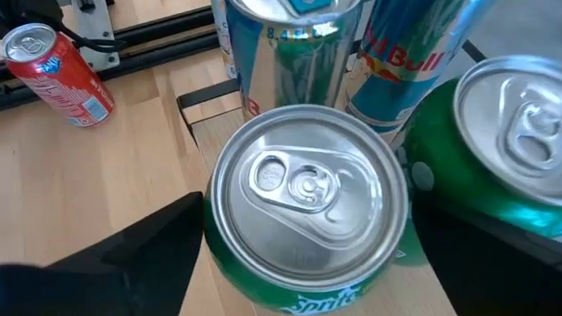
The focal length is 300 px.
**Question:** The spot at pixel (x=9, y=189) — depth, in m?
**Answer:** About 0.366 m from the camera.

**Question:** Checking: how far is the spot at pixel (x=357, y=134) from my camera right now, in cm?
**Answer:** 9.6 cm from the camera.

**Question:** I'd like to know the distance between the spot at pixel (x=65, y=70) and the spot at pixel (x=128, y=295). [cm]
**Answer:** I get 35.1 cm.

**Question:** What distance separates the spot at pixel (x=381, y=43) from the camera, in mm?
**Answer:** It's about 162 mm away.

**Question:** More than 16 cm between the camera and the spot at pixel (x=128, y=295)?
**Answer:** no

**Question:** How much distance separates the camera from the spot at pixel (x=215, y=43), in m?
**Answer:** Depth: 0.468 m.

